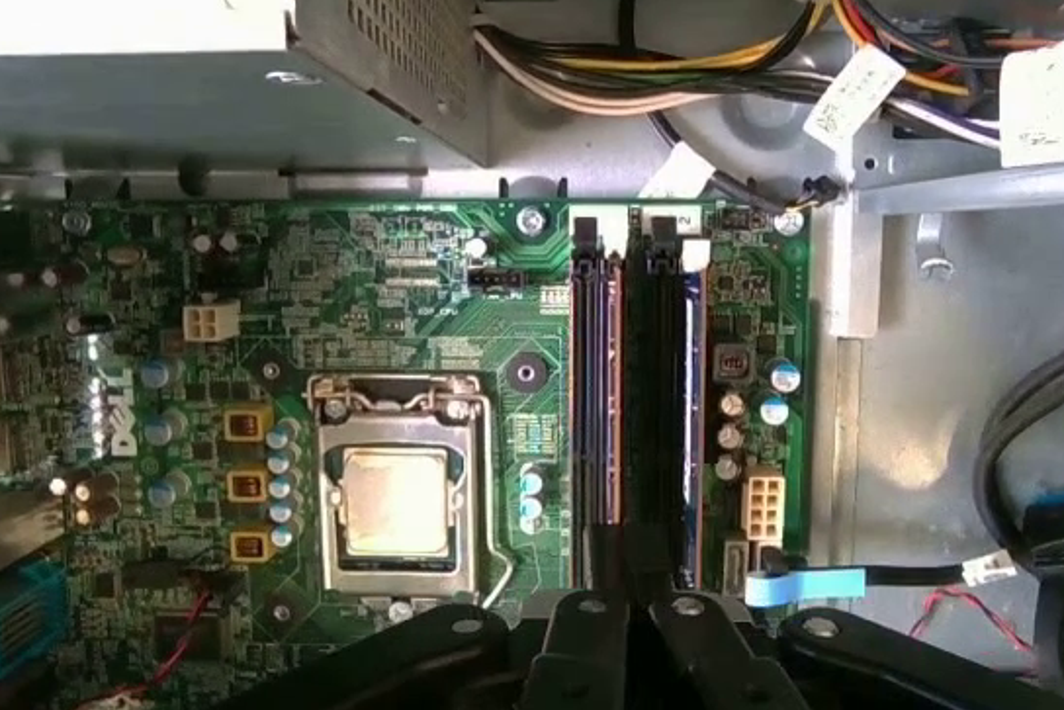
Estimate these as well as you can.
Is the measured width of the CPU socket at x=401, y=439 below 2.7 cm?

No

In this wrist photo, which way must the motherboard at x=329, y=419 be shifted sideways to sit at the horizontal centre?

Right

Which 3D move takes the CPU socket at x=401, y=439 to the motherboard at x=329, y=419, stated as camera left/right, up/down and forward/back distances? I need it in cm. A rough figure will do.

Left 2 cm, up 1 cm, forward 0 cm

